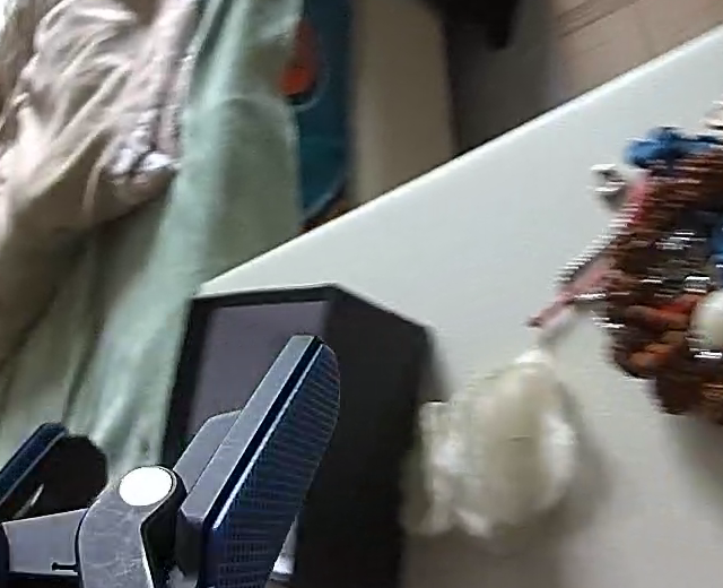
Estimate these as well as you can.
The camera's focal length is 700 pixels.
Measured point to point, the surface at <399, 29> and the surface at <77, 210> are 46.6 centimeters apart.
The surface at <399, 29> appears at a camera distance of 81.6 centimeters.
From the camera, the surface at <415, 165> is more distant than the surface at <86, 311> by 17.3 centimeters.
From the lens, the surface at <376, 60> is about 74.9 centimeters away.
